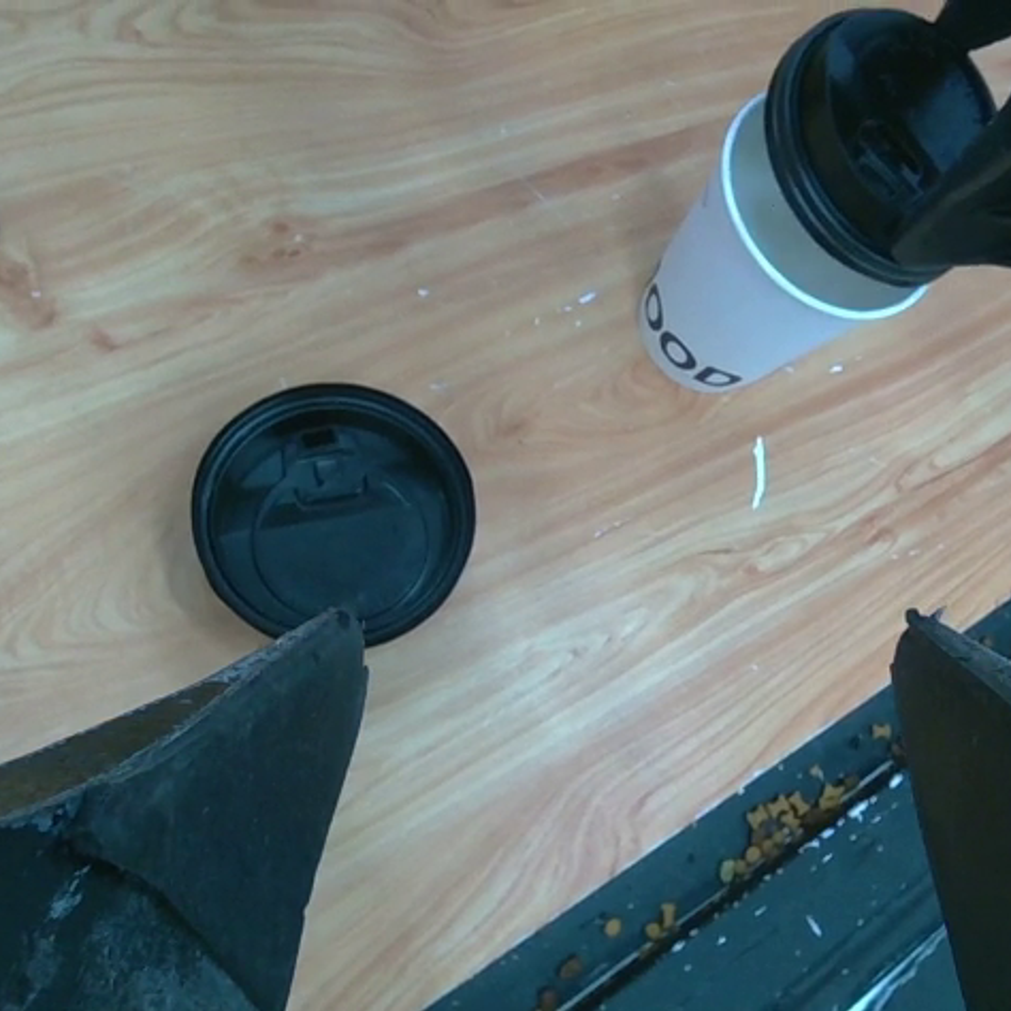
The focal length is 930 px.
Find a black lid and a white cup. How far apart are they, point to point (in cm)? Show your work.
Black lid: pixel (335, 502), depth ≈ 32.0 cm
White cup: pixel (749, 299), depth ≈ 31.9 cm
Offset in the image plane ≈ 16.0 cm
Depth offset = 32.0 − 31.9 = 0.1 cm
Total distance = √(offset in the image plane² + depth offset²) = √(16.0² + 0.1²) = 16.0 cm
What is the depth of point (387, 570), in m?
0.321
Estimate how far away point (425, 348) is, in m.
0.366
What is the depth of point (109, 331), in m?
0.324
